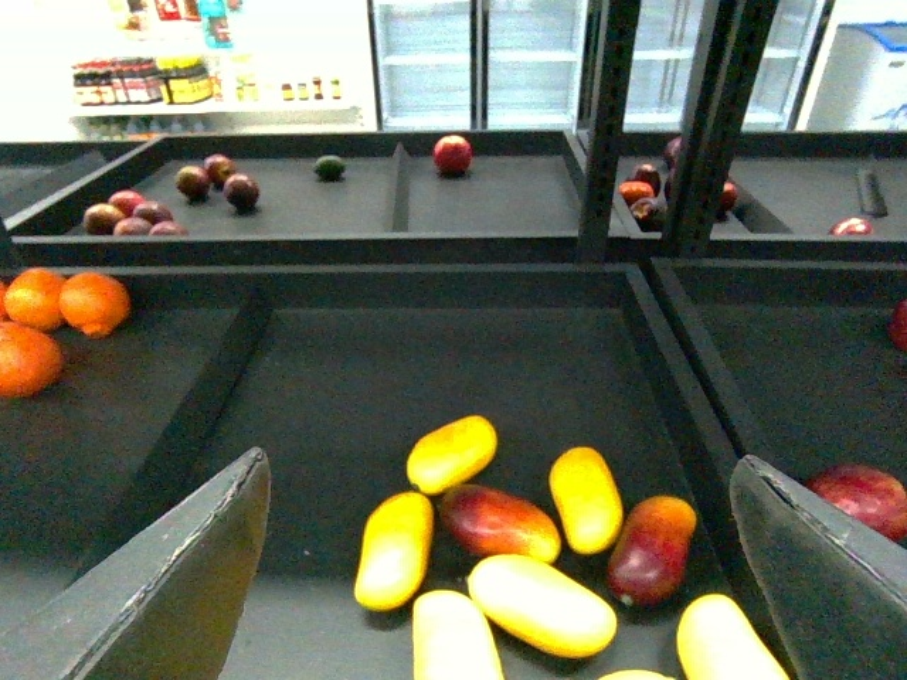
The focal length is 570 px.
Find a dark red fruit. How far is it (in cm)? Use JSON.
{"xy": [241, 190], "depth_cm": 118.5}
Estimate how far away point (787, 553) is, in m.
0.09
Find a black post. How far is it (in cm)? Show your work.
Location: (719, 109)
Edges: (685, 116), (739, 132)
Size in pixels = √((739 - 685)² + (132 - 116)²) = 56 px
Actual size ≈ 7.9 cm
Distance from the camera = focal length × actual size / size in pixels = 570 × 7.9 / 56 = 80.4 cm
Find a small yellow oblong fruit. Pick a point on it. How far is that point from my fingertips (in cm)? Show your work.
Where the fingertips would meet: at (498, 473), depth ≈ 10.0 cm
Small yellow oblong fruit: at (533, 602), depth ≈ 45.2 cm
Forward = object depth - fingertip depth = 45.2 - 10.0 = 35.2 cm
Right of the fingertips ≈ 5.6 cm
Down from the fingertips ≈ 18.4 cm
Straight-line distance = √(forward² + right² + down²) = √(35.2² + 5.6² + 18.4²) = 40.1 cm
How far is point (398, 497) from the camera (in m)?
0.57
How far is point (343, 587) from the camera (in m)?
0.52
